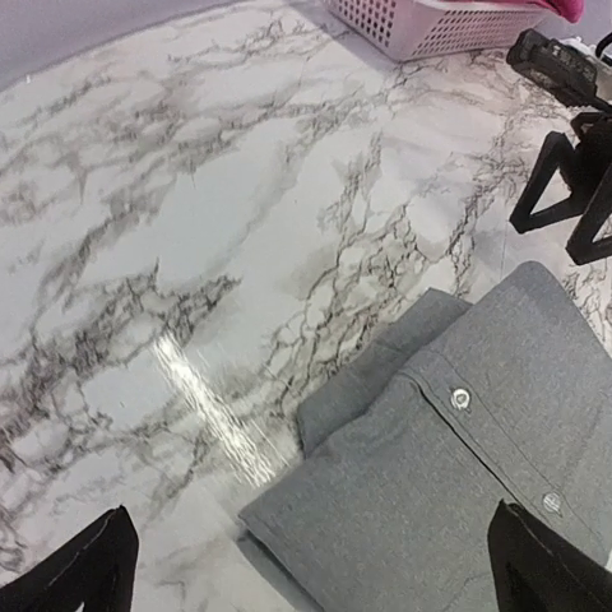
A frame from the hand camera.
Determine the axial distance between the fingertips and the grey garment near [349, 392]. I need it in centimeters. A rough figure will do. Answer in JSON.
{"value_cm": 15}
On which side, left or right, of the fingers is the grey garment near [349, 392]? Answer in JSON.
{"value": "right"}
